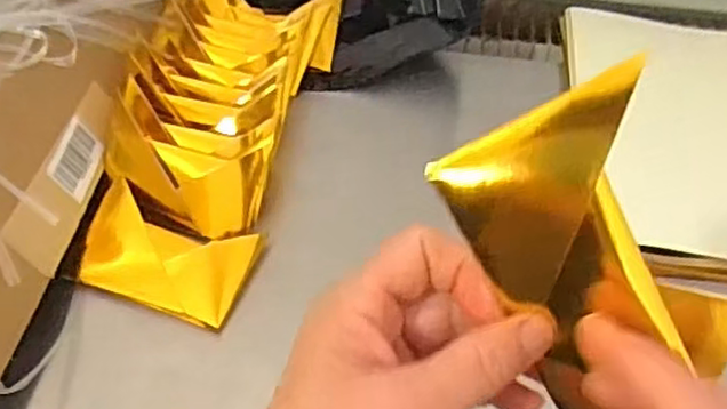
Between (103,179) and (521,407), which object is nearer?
(521,407)

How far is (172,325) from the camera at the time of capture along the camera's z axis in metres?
0.43

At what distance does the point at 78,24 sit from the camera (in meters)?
0.47

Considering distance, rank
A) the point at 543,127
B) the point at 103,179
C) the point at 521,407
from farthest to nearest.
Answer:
the point at 103,179
the point at 521,407
the point at 543,127

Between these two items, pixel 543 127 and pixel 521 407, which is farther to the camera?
pixel 521 407

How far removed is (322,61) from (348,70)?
2.0 cm

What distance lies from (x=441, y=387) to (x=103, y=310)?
26.6cm

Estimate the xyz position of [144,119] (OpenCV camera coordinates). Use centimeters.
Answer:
(-14.1, -5.3, 49.5)

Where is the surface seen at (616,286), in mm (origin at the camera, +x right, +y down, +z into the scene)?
(86, 29, 267)

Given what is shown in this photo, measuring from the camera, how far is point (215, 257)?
0.46m

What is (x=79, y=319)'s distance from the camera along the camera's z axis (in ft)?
1.44

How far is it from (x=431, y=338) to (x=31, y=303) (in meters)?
0.24

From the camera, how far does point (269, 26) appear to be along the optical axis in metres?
0.58

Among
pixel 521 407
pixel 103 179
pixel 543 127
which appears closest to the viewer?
pixel 543 127

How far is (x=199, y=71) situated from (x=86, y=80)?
7.8cm

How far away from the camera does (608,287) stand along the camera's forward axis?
0.881ft

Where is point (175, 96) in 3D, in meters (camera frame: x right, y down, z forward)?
(-0.125, -0.069, 0.512)

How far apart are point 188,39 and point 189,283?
19.2 cm

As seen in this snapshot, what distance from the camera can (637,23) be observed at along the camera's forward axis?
2.232 feet

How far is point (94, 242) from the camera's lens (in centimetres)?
46.7

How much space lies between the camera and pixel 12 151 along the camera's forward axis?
16.65 inches
